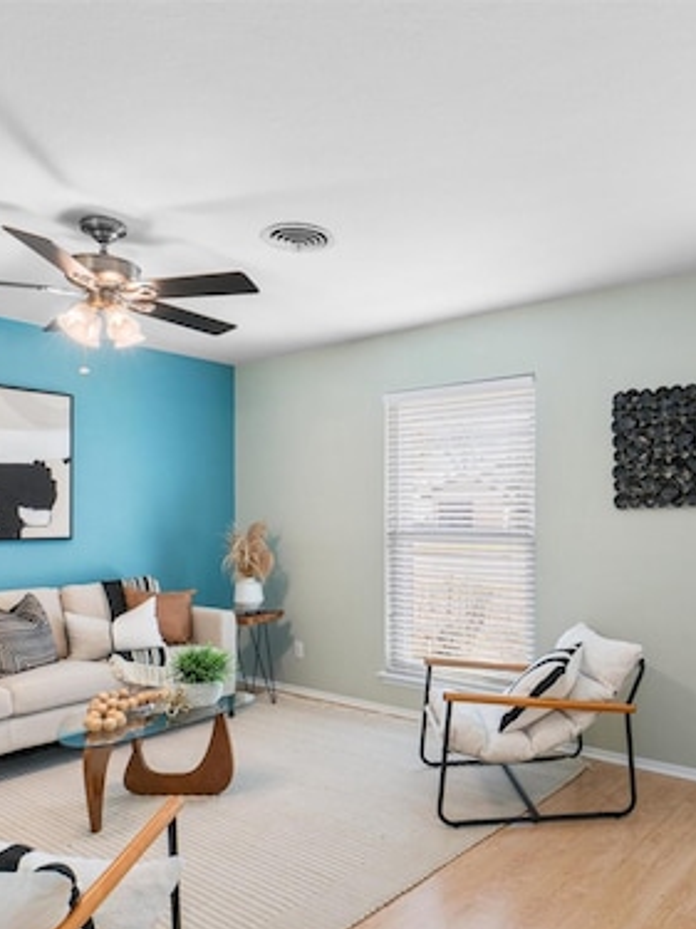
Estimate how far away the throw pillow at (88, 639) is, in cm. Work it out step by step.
Edge pixels: (88, 615), (88, 660)
Actual span ≈ 27.1 cm
Apparent span = 660 − 615 = 45 px
Focal length ≈ 730 px
Depth = focal length × actual span ÷ apparent span = 730 × 27.1 ÷ 45 = 439.6 cm
